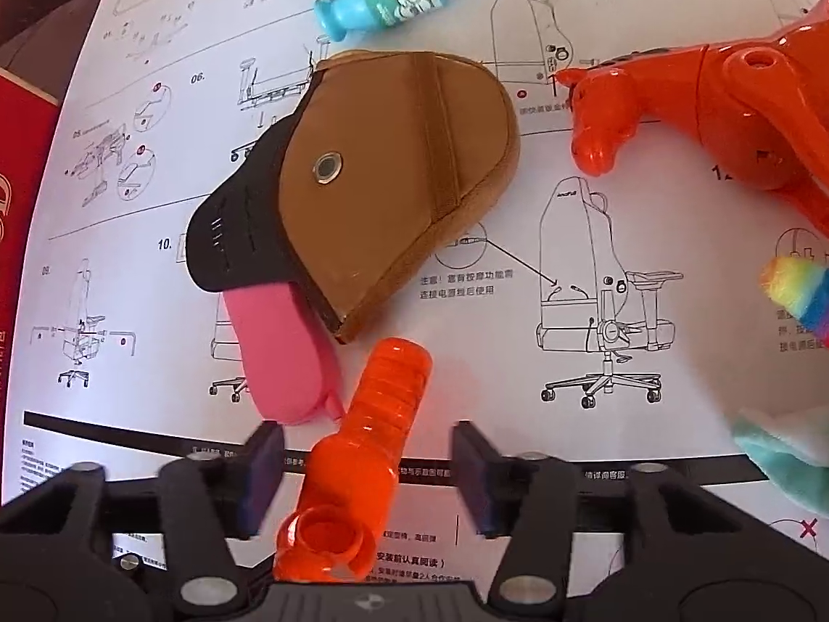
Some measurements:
### How long is the pink case please? No need to be exact.
6 cm

### Between the orange bottle near (366, 440) and the pink case near (283, 356), what's the distance? No need to be exact.
9 cm

### What's the depth to the pink case? No need to be exact.
21 cm

